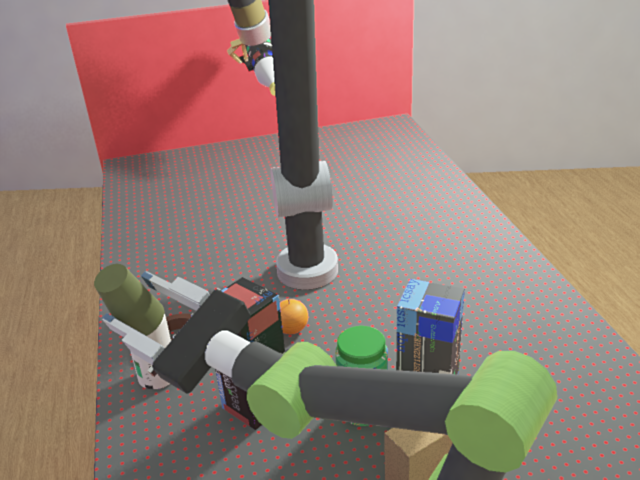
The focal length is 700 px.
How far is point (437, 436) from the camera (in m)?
0.870
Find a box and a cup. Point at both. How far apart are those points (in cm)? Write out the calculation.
Box: at (429, 328), depth ≈ 92.1 cm
Cup: at (128, 299), depth ≈ 88.7 cm
Offset in the image plane ≈ 39.2 cm
Depth offset = 92.1 - 88.7 = 3.4 cm
Straight-line distance = √(offset in the image plane² + depth offset²) = √(39.2² + 3.4²) = 39.3 cm
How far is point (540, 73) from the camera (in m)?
3.242
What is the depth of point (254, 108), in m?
1.849
